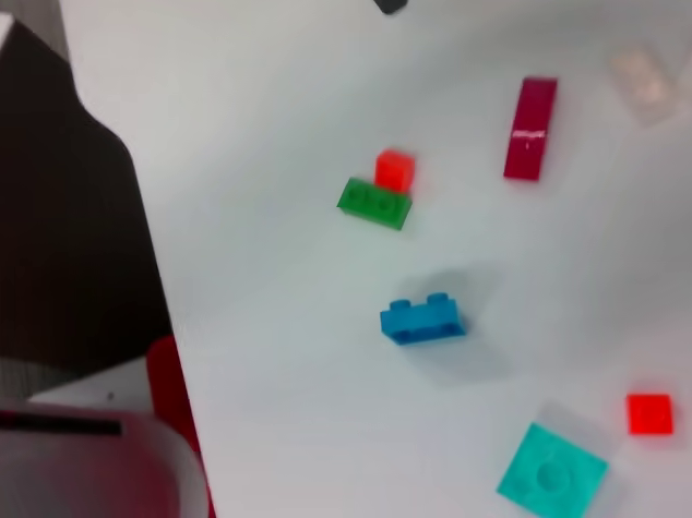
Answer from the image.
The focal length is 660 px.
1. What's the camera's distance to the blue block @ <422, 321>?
It's about 0.269 meters away.
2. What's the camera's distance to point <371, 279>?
It's about 0.313 meters away.
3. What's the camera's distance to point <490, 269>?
It's about 0.297 meters away.
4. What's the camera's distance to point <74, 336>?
It's about 0.962 meters away.
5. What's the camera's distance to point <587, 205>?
It's about 0.293 meters away.
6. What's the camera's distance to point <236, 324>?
It's about 0.326 meters away.
